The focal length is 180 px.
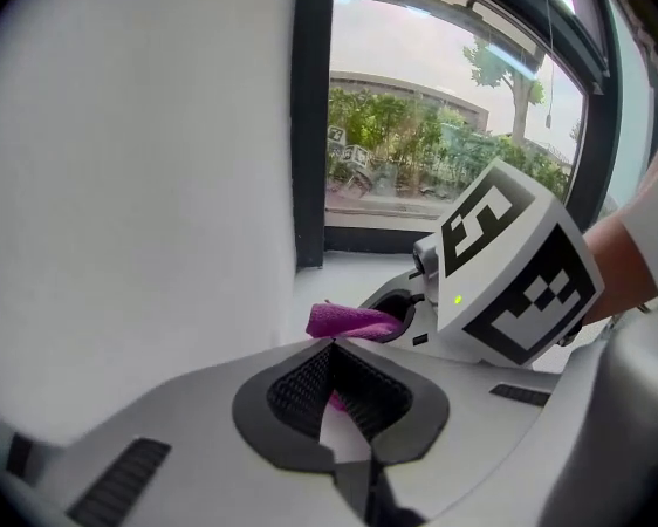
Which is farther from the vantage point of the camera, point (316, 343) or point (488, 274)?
point (316, 343)

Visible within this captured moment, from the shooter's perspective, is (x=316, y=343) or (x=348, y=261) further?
(x=348, y=261)

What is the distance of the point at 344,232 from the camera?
298mm

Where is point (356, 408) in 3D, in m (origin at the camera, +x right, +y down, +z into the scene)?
(0.015, 0.081, 0.084)

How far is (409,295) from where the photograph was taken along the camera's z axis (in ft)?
0.44

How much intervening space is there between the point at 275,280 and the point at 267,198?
0.08 m

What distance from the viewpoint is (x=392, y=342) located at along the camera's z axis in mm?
114

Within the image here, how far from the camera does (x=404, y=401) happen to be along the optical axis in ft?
0.18

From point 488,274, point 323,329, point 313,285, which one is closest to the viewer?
point 488,274

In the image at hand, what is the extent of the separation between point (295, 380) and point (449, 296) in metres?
0.07

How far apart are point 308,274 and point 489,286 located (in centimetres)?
24.2

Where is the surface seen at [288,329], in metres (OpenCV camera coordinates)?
(-0.048, 0.079, 0.201)

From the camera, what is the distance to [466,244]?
0.216 feet

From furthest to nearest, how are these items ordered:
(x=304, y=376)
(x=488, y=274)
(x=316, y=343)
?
(x=316, y=343), (x=304, y=376), (x=488, y=274)

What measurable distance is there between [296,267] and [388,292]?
0.528ft

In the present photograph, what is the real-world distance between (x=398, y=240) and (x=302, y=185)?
0.651ft

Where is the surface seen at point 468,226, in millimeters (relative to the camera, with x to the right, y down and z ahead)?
(66, -17, 70)

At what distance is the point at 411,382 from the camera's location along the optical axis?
0.06 metres

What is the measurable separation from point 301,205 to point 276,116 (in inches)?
4.38

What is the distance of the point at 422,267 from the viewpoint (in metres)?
0.11

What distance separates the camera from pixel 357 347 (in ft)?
0.31

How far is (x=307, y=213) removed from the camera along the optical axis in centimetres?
22.9

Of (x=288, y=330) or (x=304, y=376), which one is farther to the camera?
(x=288, y=330)
